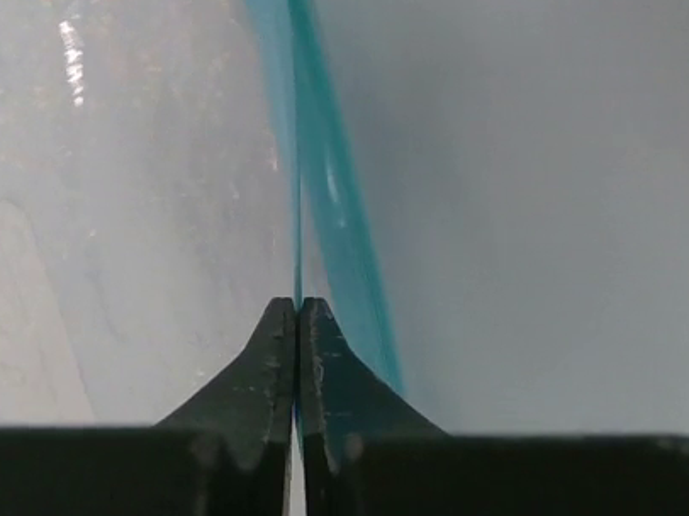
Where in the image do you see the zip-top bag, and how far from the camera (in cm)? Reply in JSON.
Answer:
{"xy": [12, 162], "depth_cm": 18.8}

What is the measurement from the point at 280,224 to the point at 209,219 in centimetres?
2.0

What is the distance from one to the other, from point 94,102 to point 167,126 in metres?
0.023

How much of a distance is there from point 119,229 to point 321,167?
2.55 inches

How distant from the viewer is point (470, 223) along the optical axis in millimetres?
149

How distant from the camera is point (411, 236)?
15.5 centimetres

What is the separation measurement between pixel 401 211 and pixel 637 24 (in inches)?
2.38

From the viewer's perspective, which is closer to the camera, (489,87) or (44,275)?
(489,87)

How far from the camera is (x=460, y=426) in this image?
6.57 inches

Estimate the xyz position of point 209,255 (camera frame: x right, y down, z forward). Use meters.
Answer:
(-0.036, -0.001, 0.175)

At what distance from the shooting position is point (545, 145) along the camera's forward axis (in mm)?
139

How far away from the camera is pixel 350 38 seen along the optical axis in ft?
0.474

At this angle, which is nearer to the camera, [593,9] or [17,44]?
[593,9]

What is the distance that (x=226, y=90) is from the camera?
0.520 feet

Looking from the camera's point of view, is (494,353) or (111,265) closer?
(494,353)

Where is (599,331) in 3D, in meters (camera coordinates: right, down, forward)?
(0.055, 0.016, 0.148)

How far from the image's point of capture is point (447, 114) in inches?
5.64

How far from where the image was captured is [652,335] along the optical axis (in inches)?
5.69
